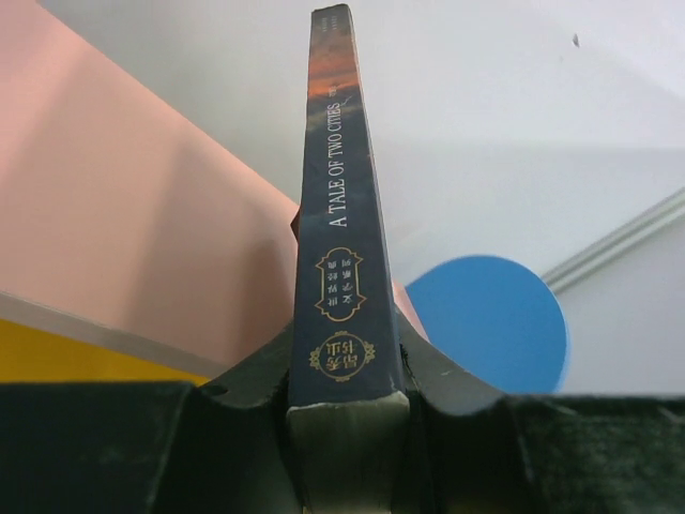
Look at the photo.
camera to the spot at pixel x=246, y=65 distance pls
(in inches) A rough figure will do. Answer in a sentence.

Measured from the camera, the spot at pixel x=246, y=65 is 14 in away.

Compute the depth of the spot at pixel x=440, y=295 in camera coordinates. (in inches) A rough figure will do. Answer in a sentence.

The spot at pixel x=440, y=295 lies at roughly 19 in from the camera.

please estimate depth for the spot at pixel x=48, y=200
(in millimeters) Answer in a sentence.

From where the picture was taken, the spot at pixel x=48, y=200 is about 157 mm away.

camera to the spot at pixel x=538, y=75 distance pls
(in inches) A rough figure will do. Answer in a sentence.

The spot at pixel x=538, y=75 is at a depth of 17 in.

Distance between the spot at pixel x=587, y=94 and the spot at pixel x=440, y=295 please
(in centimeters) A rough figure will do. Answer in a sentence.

The segment joining the spot at pixel x=587, y=94 and the spot at pixel x=440, y=295 has a length of 28 cm.

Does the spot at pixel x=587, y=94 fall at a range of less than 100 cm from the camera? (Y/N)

Y.

